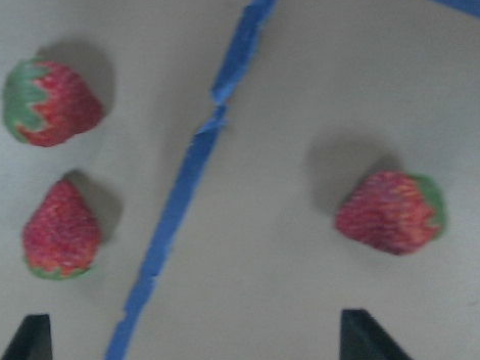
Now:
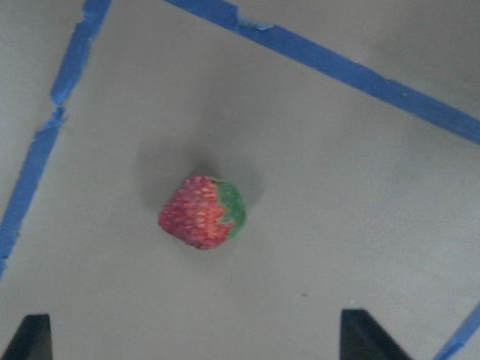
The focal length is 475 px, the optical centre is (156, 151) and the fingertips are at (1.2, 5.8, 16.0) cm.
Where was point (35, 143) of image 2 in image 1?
[192, 147]
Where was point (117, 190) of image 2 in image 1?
[285, 194]
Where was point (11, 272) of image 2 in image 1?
[161, 290]
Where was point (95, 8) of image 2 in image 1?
out of view
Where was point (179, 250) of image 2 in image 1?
[365, 258]
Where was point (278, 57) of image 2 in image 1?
out of view
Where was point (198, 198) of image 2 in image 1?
[400, 198]
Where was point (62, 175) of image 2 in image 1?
[222, 181]
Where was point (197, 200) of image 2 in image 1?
[399, 201]
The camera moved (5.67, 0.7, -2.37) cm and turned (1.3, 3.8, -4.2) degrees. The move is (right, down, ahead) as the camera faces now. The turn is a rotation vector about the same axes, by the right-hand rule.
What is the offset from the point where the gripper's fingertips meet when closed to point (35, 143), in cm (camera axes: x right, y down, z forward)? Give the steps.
In image 1: (192, 147)
Lens distortion: small
With the camera's turn undone = (192, 147) rotated by (-1.3, -3.8, 4.2) degrees = (160, 159)
Parallax in x = 160 - 35 = 125 px
Pixels from centre = 160 - 156 = 4 px
Depth = (focal length · move right - pixels from centre · move ahead) / parallax = (475 · 5.67 - 4 · (-2.37)) / 125 = (2693.25 - (-9.48)) / 125 = 2702.73 / 125 = 21.6 cm
Right of the camera = (x - centre x) · depth / focal length = (35 - 156) · 21.6 / 475 = -5.5 cm
Down from the camera = (y - centre y) · depth / focal length = (143 - 151) · 21.6 / 475 = -0.4 cm
Offset = (right, down, depth) - fingertips = (-5.5, -0.4, 21.6) - (1.2, 5.8, 16.0) = (-6.7, -6.2, 5.6) cm
Would the fingertips close on that exact spot? no
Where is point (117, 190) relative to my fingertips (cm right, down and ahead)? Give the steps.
In image 1: (285, 194)
Lens distortion: small
With the camera's turn undone = (285, 194) rotated by (-1.3, -3.8, 4.2) degrees = (248, 212)
Parallax in x = 248 - 117 = 131 px
Pixels from centre = 248 - 156 = 92 px
Depth = (focal length · move right - pixels from centre · move ahead) / parallax = (475 · 5.67 - 92 · (-2.37)) / 131 = (2693.25 - (-218.04)) / 131 = 2911.29 / 131 = 22.2 cm
Right of the camera = (x - centre x) · depth / focal length = (117 - 156) · 22.2 / 475 = -1.8 cm
Down from the camera = (y - centre y) · depth / focal length = (190 - 151) · 22.2 / 475 = 1.8 cm
Offset = (right, down, depth) - fingertips = (-1.8, 1.8, 22.2) - (1.2, 5.8, 16.0) = (-3.0, -4.0, 6.2) cm
Would the fingertips close on that exact spot? no
